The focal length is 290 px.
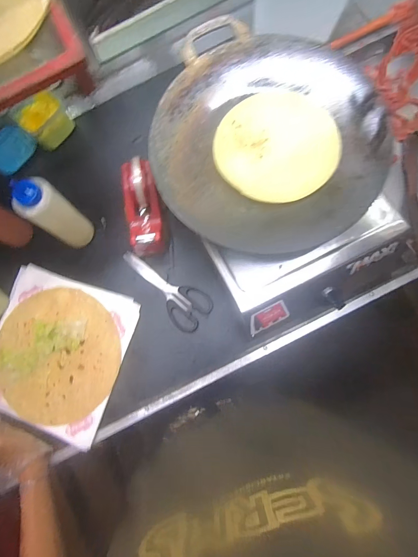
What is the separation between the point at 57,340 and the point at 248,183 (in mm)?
454

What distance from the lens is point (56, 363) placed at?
54.1 centimetres

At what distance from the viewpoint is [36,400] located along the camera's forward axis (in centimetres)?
52.2

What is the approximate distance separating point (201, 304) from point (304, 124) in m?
0.342

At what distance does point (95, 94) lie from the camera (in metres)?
0.643

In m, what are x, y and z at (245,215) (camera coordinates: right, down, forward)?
(0.051, -0.094, 0.442)

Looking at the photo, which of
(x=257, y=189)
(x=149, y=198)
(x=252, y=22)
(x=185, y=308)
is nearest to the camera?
(x=257, y=189)

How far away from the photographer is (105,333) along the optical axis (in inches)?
21.79

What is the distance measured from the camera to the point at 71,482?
1.571ft

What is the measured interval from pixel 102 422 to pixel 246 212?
17.28 inches

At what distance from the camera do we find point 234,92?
46.4cm

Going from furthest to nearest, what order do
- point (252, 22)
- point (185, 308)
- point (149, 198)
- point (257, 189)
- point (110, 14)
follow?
point (110, 14)
point (252, 22)
point (185, 308)
point (149, 198)
point (257, 189)

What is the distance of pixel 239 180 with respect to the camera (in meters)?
0.446

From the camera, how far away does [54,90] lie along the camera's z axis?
567mm

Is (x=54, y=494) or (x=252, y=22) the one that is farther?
(x=252, y=22)

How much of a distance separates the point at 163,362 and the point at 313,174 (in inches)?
16.02

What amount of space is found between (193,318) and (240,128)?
339 millimetres

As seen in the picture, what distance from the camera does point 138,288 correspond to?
0.564 m

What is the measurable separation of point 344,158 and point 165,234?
1.067 ft

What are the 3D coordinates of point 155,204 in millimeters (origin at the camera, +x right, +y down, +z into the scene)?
(-100, -135, 524)

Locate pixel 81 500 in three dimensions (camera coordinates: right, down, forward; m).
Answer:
(-0.210, 0.361, 0.468)

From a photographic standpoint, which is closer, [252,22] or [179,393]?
[179,393]
